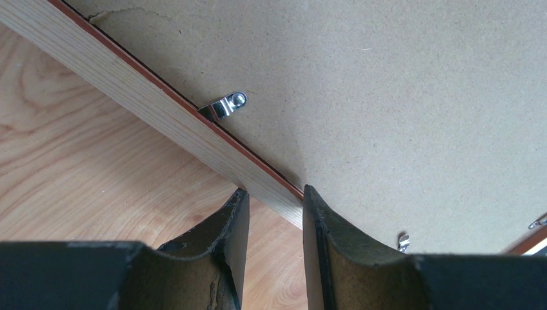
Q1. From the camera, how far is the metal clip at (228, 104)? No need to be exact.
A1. 0.13 meters.

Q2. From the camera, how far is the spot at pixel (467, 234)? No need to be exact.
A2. 0.23 meters.

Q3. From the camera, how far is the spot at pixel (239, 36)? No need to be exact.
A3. 0.12 meters.

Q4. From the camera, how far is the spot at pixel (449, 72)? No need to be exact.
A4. 0.15 meters.

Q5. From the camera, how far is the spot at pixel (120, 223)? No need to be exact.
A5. 0.15 meters.

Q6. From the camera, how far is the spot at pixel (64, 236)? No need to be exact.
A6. 0.14 meters.

